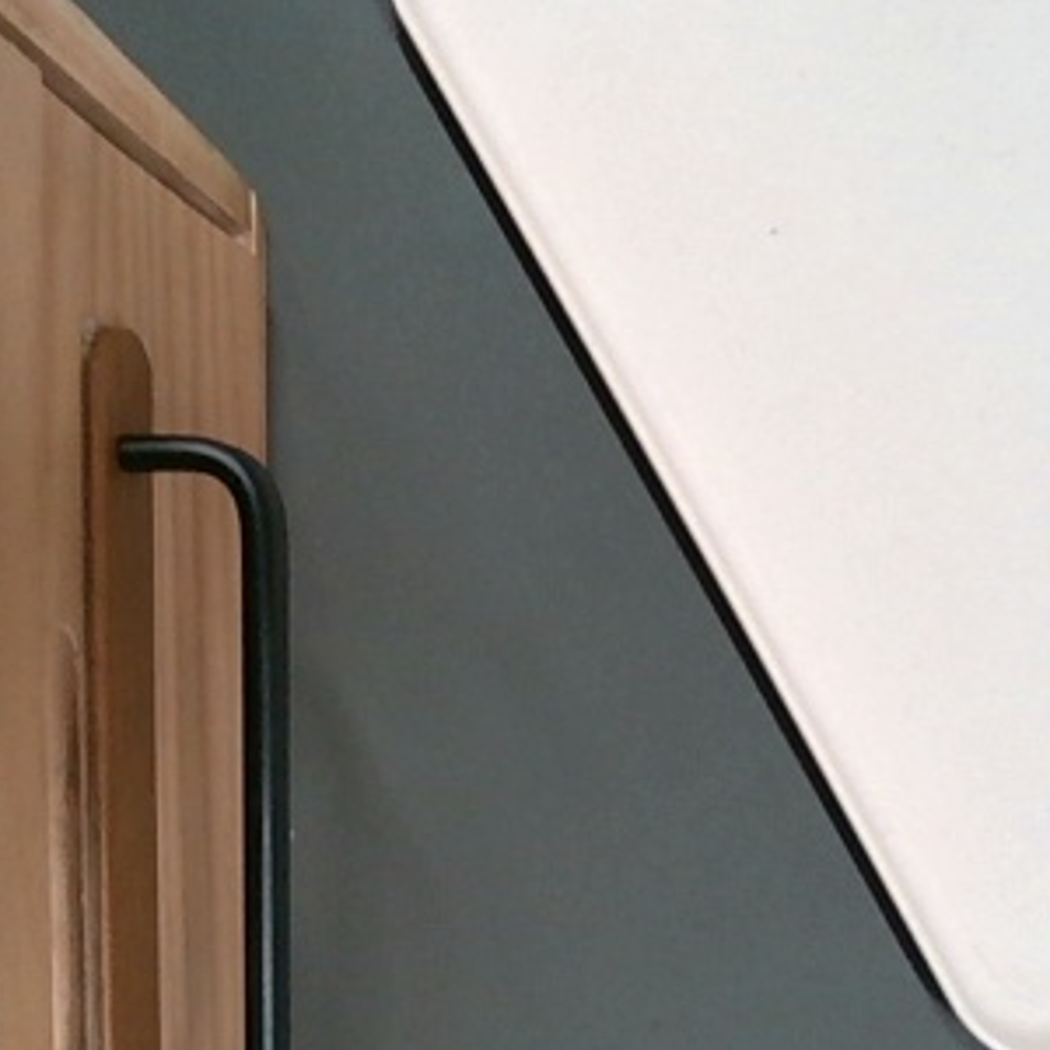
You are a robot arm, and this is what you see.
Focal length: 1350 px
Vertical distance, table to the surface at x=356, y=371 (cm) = 0.0
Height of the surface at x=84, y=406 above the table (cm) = 14.4
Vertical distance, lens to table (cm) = 38.7
